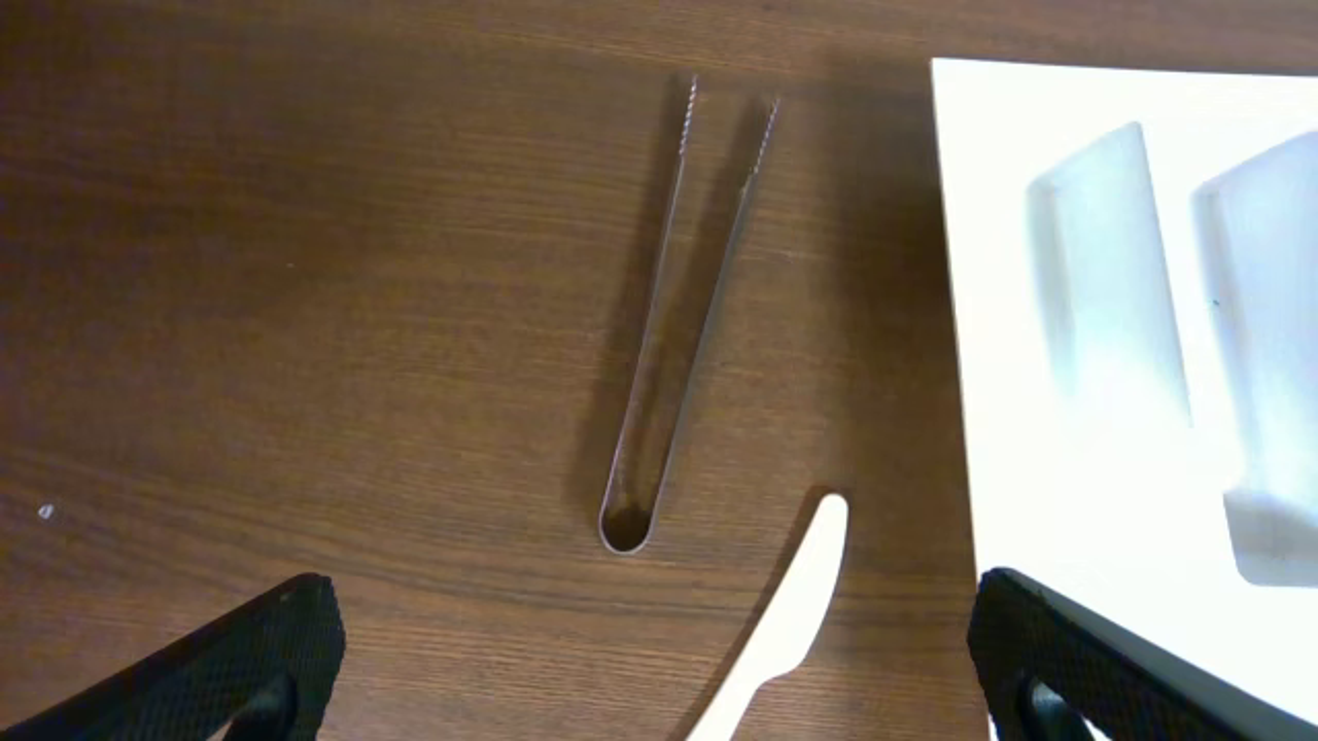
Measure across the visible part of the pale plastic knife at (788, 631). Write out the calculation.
Physical size ≈ 2.2 cm
Endpoints: (763, 617), (809, 643)
Apparent size = √((809 − 763)² + (643 − 617)²) = 53 px
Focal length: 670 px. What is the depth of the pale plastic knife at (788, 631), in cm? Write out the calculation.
Distance from the camera = focal length × physical size / apparent size = 670 × 2.2 / 53 = 27.8 cm
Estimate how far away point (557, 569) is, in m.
0.28
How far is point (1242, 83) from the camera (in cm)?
29.0
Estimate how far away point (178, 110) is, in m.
0.33
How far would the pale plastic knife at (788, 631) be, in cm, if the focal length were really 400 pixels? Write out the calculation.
Distance from the camera = focal length × physical size / apparent size = 400 × 2.2 / 53 = 16.6 cm
